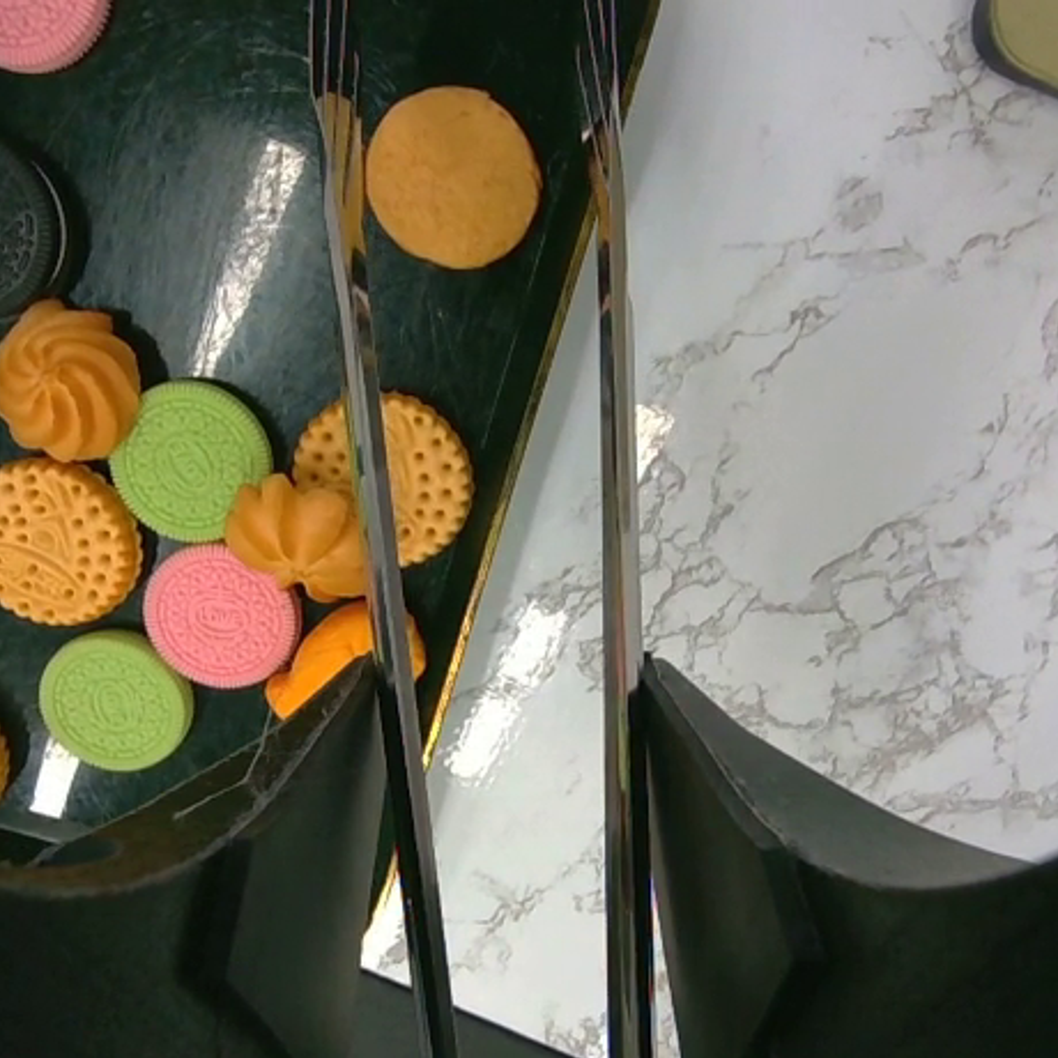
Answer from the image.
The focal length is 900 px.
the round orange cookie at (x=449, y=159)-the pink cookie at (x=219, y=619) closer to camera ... The round orange cookie.
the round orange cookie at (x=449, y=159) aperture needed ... 41 millimetres.
